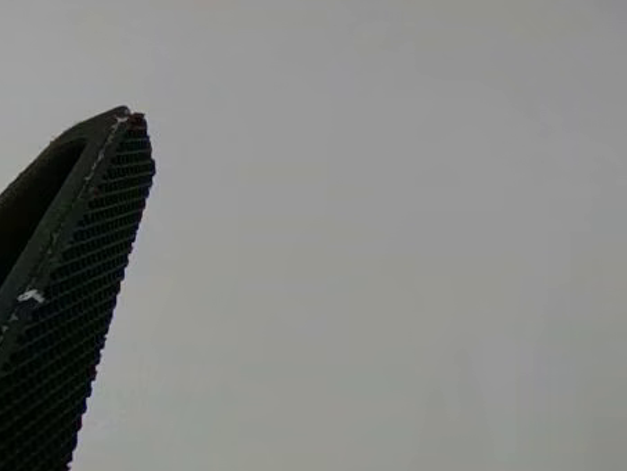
Of the surface at (579, 33) and the surface at (575, 173), the one sitting further away is the surface at (579, 33).
In this image, the depth of the surface at (258, 241) is roughly 32 centimeters.
From where the picture was taken, the surface at (454, 421) is about 26 centimeters away.
The surface at (541, 218) and the surface at (269, 110) are 12 centimeters apart.
